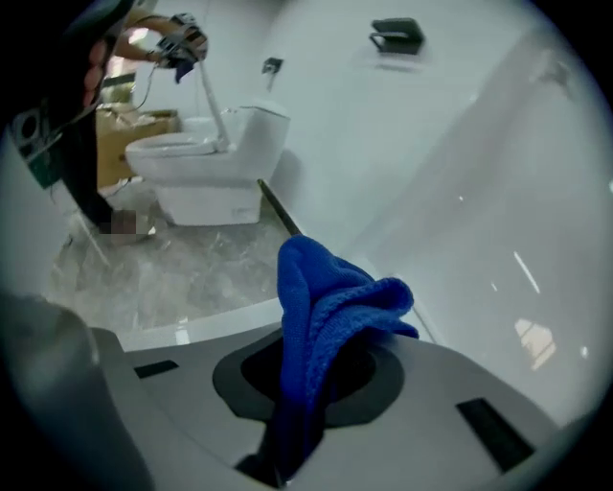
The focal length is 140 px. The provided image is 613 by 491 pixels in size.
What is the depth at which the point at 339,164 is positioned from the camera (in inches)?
21.27

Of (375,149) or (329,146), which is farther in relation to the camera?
(329,146)

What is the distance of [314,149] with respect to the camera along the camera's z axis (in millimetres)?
627

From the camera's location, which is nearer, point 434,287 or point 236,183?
point 434,287

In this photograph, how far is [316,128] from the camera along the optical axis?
592mm

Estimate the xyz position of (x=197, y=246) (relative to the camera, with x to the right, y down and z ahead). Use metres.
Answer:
(-0.551, -0.004, 0.609)

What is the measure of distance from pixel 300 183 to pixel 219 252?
1.806 feet

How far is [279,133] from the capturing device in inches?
21.55

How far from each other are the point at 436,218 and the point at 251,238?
0.814 m

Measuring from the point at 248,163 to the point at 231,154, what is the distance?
88 millimetres

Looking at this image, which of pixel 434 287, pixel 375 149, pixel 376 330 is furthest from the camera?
pixel 375 149

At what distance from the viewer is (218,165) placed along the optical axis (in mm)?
519

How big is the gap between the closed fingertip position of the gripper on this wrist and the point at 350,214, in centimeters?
50.2

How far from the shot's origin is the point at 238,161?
0.550 metres

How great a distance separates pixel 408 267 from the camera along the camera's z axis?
1.304 ft

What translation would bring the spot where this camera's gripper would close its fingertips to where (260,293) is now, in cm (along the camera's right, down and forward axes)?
(-20.7, 14.7, 48.5)

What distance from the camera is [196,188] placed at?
56.6 centimetres

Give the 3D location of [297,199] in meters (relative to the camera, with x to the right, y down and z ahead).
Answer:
(-0.068, -0.270, 0.792)

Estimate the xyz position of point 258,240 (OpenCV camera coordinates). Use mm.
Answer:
(-289, -42, 785)

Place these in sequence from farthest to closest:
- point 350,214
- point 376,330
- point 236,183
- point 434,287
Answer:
point 236,183, point 350,214, point 434,287, point 376,330

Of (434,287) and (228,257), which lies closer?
(434,287)

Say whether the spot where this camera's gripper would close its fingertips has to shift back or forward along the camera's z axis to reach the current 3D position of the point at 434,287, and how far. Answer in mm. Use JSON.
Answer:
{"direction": "forward", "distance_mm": 231}

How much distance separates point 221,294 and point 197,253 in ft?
0.809

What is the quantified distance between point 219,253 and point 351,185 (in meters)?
0.668

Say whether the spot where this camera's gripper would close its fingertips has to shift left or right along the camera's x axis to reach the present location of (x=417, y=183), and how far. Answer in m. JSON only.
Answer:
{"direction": "right", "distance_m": 0.316}

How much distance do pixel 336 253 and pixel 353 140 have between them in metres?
0.467

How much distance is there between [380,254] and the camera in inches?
18.38
